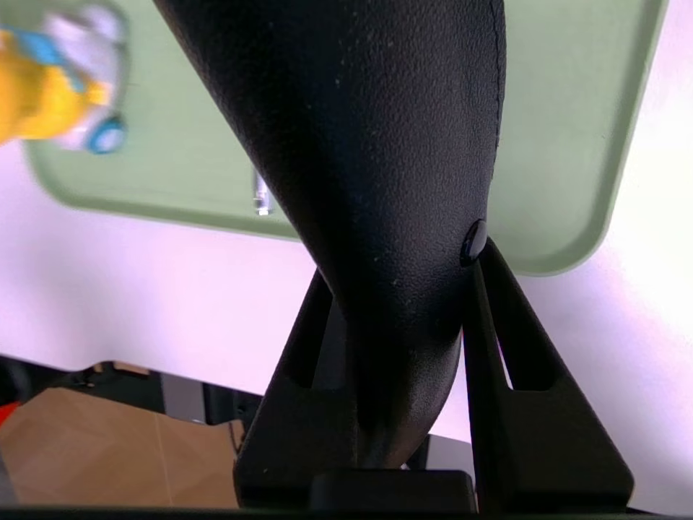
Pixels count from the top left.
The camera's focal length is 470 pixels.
Operator: what depth is the point at [94, 149] at
Use a full sentence.
Robot: The distance between the camera and the point at [94, 149] comes out to 30.4 cm.
Operator: farther from camera: the point at [511, 130] or the point at [67, 359]? Use a full sentence.
Robot: Of the point at [511, 130] and the point at [67, 359], the one sitting further away is the point at [67, 359].
Operator: does the point at [167, 243] sit closer to the lens than the point at [156, 428] does
Robot: yes
Operator: The point at [164, 132] or the point at [18, 362]: which one is farther away from the camera? Use a full sentence.
Robot: Between the point at [164, 132] and the point at [18, 362], the one lying at greater depth is the point at [18, 362].
Operator: What's the length of the vector from the point at [18, 362] to the point at [94, 149]? Use a full sentence.
Robot: A string stretched from the point at [18, 362] to the point at [94, 149] would measure 29.9 cm.
